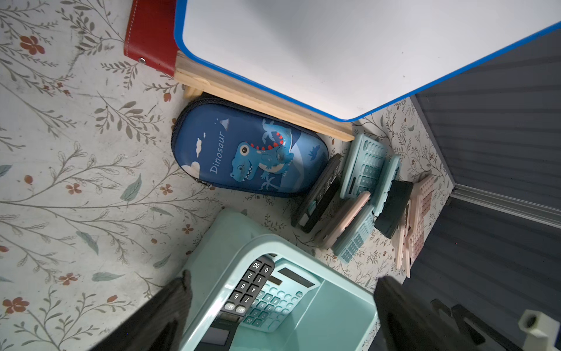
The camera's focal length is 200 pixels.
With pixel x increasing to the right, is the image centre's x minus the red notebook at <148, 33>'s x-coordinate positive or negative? positive
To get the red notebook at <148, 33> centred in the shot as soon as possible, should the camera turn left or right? left
